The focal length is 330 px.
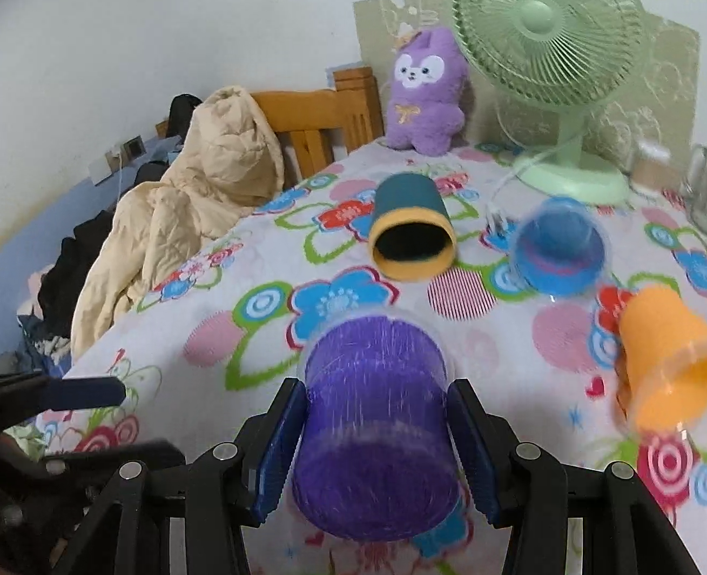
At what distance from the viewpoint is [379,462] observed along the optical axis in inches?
3.30

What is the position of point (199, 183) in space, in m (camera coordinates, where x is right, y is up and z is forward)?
(-0.359, 0.243, 0.690)

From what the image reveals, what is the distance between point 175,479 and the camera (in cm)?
6.7

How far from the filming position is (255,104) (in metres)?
0.682

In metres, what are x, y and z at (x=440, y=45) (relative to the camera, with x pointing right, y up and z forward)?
(0.126, 0.377, 0.402)

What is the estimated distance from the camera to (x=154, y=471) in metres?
0.068

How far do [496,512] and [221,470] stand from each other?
2.55 inches

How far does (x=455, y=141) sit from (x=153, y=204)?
566 mm

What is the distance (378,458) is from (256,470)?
34mm

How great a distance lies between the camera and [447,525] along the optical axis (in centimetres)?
12.4

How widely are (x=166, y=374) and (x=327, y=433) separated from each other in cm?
20.4

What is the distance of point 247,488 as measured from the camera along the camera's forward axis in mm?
66

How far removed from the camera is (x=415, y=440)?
8.6 centimetres

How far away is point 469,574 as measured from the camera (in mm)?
102

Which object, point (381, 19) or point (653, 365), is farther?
point (381, 19)

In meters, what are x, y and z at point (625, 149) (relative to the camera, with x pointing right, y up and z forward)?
(0.416, 0.224, 0.356)

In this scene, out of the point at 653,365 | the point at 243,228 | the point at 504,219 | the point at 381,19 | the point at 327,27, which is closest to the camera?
the point at 653,365

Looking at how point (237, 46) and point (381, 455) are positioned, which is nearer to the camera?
point (381, 455)

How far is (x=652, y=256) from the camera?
9.06 inches

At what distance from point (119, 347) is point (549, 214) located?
0.391 meters

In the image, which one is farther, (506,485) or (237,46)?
(237,46)

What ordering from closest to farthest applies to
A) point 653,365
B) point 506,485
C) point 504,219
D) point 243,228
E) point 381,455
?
1. point 506,485
2. point 381,455
3. point 653,365
4. point 504,219
5. point 243,228
